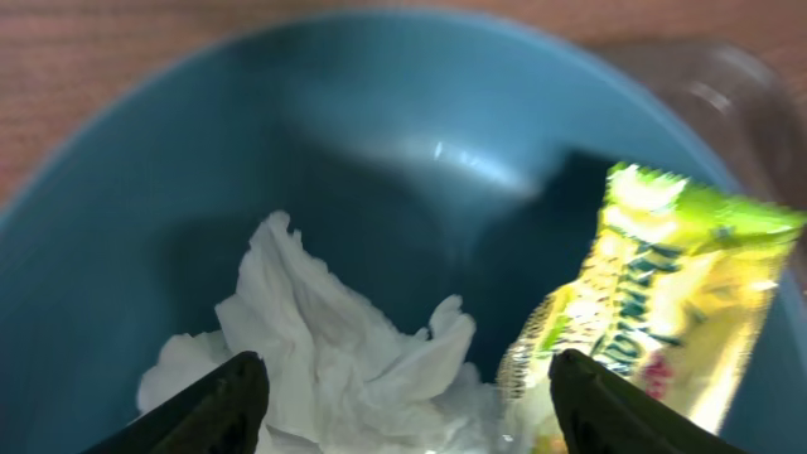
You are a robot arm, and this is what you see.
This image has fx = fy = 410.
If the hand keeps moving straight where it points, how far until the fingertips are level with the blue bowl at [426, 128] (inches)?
Around 2.3 inches to go.

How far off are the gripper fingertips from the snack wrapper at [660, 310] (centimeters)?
The snack wrapper at [660, 310] is 6.8 centimeters away.

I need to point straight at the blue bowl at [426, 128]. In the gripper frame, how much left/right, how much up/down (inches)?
Move the gripper 0.3 inches right and 1.7 inches up.

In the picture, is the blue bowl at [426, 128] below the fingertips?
No.

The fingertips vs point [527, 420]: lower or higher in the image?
The fingertips are higher in the image.

